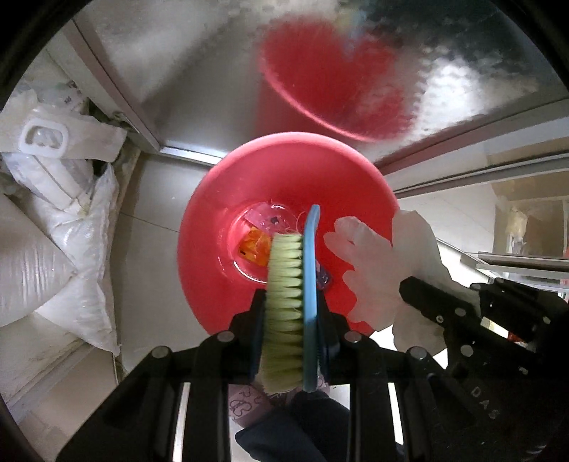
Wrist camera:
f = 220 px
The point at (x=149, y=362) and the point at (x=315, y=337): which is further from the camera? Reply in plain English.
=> Of the two, the point at (x=149, y=362) and the point at (x=315, y=337), the farther is the point at (x=315, y=337).
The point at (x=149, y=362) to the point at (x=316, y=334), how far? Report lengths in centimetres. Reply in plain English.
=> Measured point to point, the point at (x=149, y=362) and the point at (x=316, y=334) are 6.3 cm apart.
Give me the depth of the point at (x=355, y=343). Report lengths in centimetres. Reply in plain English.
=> Seen from the camera, the point at (x=355, y=343) lies at a depth of 6.4 cm.
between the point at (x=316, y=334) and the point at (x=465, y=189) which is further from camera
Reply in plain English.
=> Measured from the camera, the farther of the point at (x=316, y=334) and the point at (x=465, y=189) is the point at (x=465, y=189).
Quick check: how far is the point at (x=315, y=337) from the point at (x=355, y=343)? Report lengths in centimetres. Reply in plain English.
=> The real-world distance between the point at (x=315, y=337) and the point at (x=355, y=343) is approximately 2.0 cm.
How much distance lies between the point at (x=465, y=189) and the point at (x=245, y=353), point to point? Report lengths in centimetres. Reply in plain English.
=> The Euclidean distance from the point at (x=465, y=189) to the point at (x=245, y=353) measures 24.3 cm.
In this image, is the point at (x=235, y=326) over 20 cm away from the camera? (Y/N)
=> N.
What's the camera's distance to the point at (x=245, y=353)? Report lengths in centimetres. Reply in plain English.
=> Measured from the camera, the point at (x=245, y=353) is 6.6 cm away.
